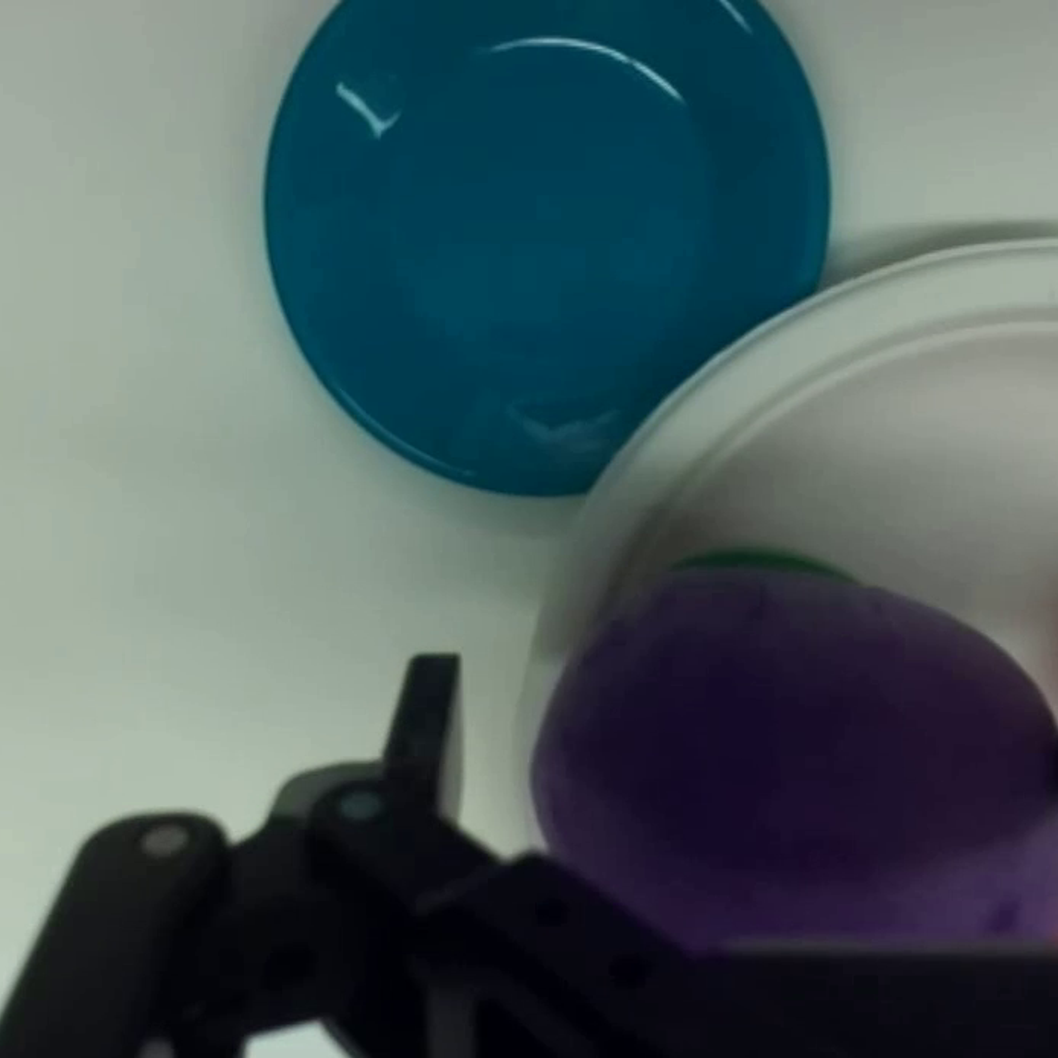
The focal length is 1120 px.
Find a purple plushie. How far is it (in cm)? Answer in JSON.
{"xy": [798, 767], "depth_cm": 15.5}
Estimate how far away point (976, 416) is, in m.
0.202
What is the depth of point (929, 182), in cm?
20.0
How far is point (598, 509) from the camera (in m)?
0.205
